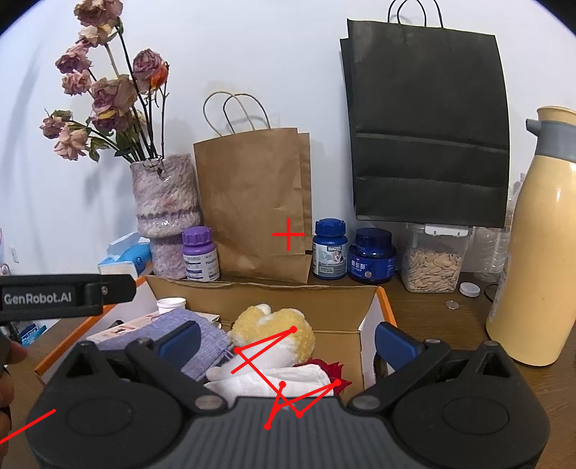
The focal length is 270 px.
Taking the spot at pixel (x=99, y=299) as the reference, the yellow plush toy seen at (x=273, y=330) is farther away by 13 cm.
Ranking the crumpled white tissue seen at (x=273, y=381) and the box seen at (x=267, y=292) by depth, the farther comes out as the box.
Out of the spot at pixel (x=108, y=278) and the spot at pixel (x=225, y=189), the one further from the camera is the spot at pixel (x=225, y=189).
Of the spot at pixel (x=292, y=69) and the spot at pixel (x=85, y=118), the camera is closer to the spot at pixel (x=292, y=69).
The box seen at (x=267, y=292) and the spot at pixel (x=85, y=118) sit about 73 cm from each other.
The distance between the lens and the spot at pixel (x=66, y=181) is 61 cm.
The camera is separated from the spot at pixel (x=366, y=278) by 45 cm.
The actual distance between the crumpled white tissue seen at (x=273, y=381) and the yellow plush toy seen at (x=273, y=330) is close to 6 cm.
